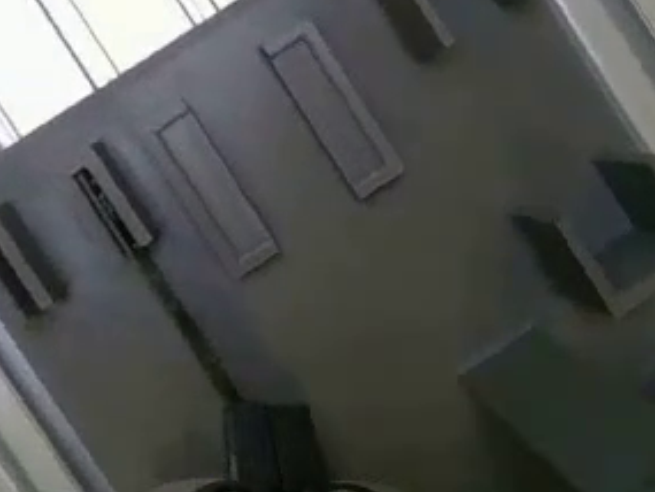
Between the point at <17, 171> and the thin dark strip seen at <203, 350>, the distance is 3.3 inches.
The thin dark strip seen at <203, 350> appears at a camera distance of 11.8 inches.
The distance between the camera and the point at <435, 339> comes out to 12.2 inches.
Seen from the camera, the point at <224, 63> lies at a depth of 11.4 inches.
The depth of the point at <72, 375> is 11.6 inches.
